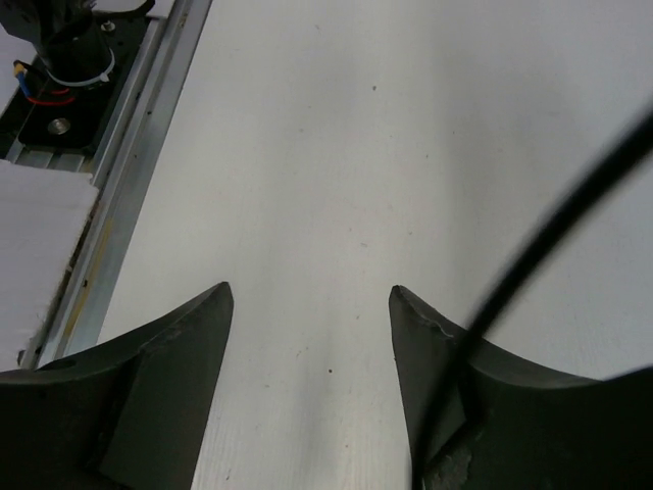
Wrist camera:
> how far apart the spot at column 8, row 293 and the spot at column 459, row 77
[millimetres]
Approx. 497 millimetres
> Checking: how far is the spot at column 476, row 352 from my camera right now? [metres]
Approx. 0.085 metres
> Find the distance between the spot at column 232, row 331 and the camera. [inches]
Approx. 12.4 inches
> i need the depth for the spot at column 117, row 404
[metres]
Approx. 0.070 metres
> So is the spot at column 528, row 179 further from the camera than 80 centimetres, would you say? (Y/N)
N
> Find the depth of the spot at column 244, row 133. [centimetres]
Approx. 40.6 centimetres
